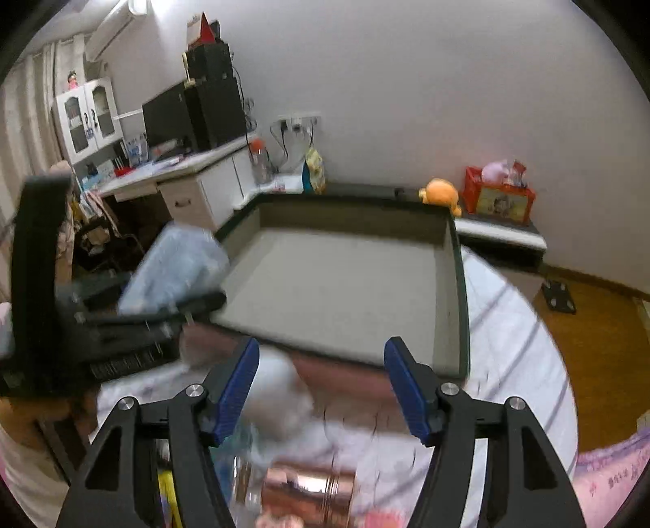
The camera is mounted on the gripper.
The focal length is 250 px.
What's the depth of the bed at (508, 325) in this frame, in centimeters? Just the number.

19.4

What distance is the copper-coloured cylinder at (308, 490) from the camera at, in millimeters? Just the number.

101

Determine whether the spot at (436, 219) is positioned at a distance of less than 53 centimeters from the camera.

yes

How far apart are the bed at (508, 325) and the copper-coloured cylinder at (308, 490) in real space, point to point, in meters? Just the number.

0.225

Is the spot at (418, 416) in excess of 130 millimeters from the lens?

no

